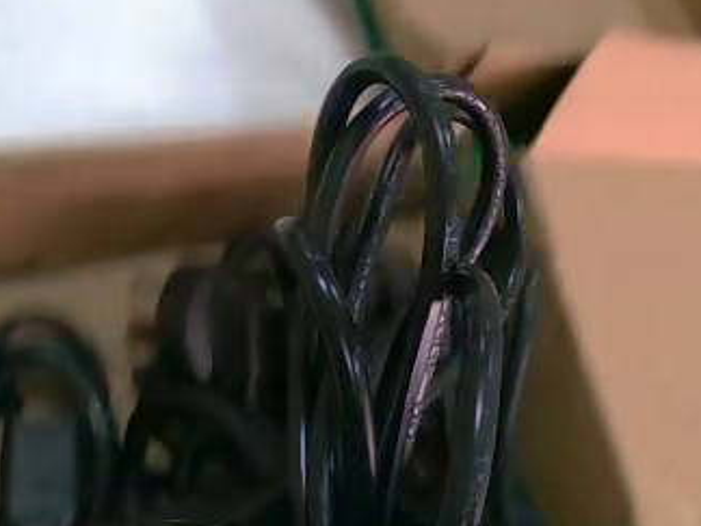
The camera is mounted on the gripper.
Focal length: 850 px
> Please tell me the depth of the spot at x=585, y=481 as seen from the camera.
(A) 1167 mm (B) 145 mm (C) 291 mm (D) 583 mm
C
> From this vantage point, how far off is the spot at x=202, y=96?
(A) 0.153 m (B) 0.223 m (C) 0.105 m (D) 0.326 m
D
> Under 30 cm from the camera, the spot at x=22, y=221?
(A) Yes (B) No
A
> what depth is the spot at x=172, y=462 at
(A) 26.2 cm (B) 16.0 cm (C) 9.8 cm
A
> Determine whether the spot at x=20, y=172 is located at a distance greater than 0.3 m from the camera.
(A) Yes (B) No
B
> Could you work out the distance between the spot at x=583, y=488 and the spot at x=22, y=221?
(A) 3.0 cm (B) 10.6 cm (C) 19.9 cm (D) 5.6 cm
C
